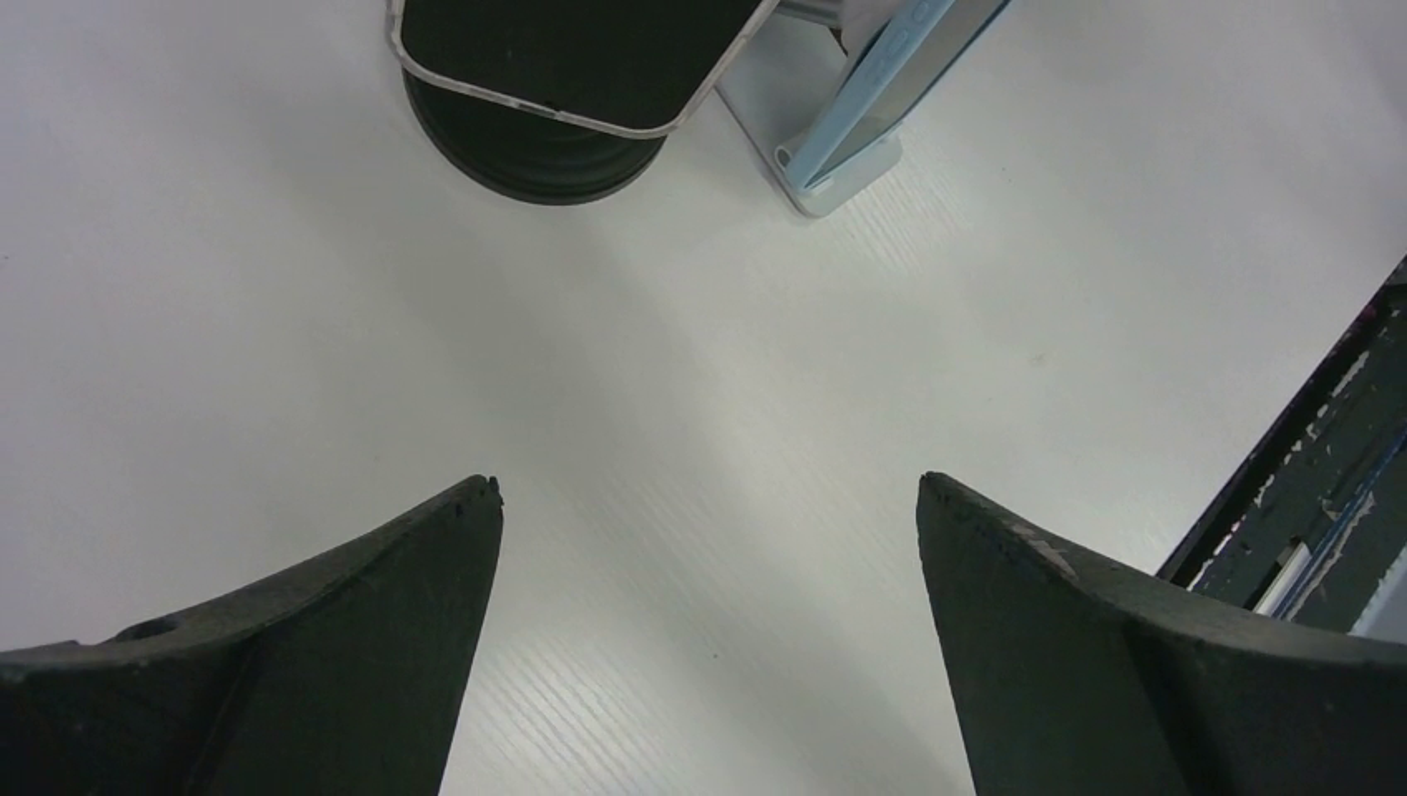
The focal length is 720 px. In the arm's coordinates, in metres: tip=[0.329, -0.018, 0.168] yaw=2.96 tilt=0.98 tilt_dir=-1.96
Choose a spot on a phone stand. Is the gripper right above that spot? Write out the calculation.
Phone stand: pixel (778, 83)
Where the gripper would land: (599, 471)
Gap right in the picture ≈ 0.083 m
Gap up in the picture ≈ 0.180 m
Picture right, in the arm's axes = (cos(yaw), sin(yaw)) = (cos(2.96), sin(2.96)) = (-0.984, 0.181)
Picture up, in the arm's axes = (-sin(yaw), cos(yaw)) = (-0.181, -0.984)
Move = gap right × picture right + gap up × picture up = 0.083 × (-0.984, 0.181) + 0.180 × (-0.181, -0.984) = (-0.114, -0.162) m
Goal = tip + move = (0.329, -0.018) + (-0.114, -0.162) = (0.215, -0.180) m
Length of the move = √((-0.114)² + (-0.162)²) = 0.198 m
Lined up (within 0.02 m)? 0.198 ≥ 0.02, so no
